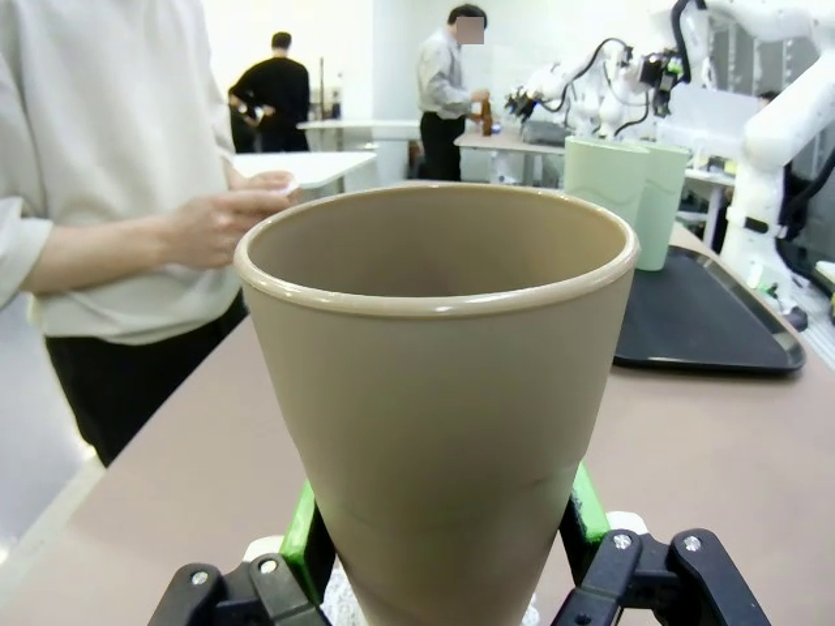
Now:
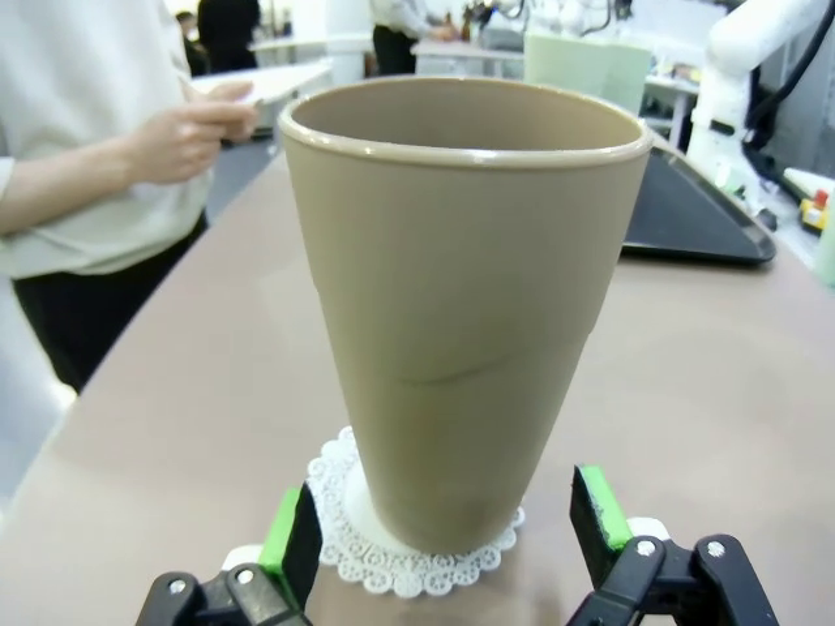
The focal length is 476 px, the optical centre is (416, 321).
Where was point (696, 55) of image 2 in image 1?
[731, 147]
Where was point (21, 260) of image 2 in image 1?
[54, 319]
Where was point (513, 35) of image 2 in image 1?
[554, 128]
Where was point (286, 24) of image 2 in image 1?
[335, 104]
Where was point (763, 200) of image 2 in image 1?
[795, 296]
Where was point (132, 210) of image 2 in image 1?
[166, 287]
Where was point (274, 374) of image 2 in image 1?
[290, 479]
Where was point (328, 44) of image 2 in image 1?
[374, 130]
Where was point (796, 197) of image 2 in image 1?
[827, 291]
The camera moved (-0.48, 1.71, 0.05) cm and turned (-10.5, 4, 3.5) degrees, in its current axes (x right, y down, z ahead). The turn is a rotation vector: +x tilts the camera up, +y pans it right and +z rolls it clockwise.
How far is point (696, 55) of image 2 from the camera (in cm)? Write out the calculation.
Same point in image 1: (731, 147)
Lens distortion: too large to triangulate
Depth by eye ~ 177.8 cm
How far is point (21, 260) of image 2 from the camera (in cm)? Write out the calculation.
Same point in image 1: (54, 319)
Lens distortion: too large to triangulate
Depth by eye ~ 38.0 cm
